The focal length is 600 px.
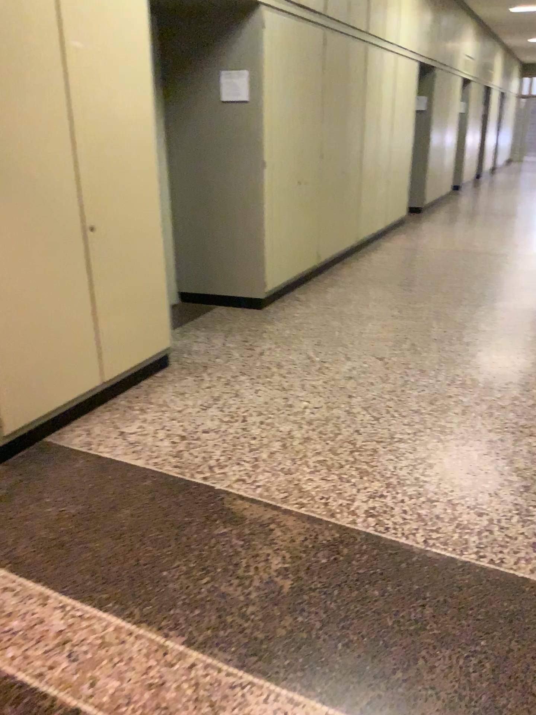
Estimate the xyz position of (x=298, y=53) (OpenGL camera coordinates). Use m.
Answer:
(0.24, 2.25, -4.52)

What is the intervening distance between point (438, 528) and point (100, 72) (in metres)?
2.52

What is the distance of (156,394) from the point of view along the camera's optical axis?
133 inches

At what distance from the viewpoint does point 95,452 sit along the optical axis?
277cm

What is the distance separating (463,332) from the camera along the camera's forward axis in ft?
14.2

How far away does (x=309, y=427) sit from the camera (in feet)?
9.88

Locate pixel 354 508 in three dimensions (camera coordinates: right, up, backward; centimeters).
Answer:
(35, -63, -237)

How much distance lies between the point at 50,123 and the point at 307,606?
221 cm

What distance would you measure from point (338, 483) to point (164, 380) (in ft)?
4.65

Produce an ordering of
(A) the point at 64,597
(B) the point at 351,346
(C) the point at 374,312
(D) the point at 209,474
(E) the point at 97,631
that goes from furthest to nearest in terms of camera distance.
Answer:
(C) the point at 374,312 → (B) the point at 351,346 → (D) the point at 209,474 → (A) the point at 64,597 → (E) the point at 97,631

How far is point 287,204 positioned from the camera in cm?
482

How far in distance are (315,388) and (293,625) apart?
5.79 feet

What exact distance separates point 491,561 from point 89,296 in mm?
2161

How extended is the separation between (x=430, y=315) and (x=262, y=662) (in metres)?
3.48

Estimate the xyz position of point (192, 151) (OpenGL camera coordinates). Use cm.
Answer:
(-58, 154, -462)

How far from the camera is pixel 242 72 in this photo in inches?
172

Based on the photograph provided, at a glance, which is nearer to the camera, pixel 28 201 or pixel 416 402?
pixel 28 201

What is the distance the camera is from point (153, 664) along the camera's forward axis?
5.53 ft

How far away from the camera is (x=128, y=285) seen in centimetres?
327

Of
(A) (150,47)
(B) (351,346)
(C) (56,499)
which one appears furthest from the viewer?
(B) (351,346)

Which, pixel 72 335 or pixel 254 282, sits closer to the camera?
pixel 72 335

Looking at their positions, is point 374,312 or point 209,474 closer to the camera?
point 209,474

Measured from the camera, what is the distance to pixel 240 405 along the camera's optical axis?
128 inches
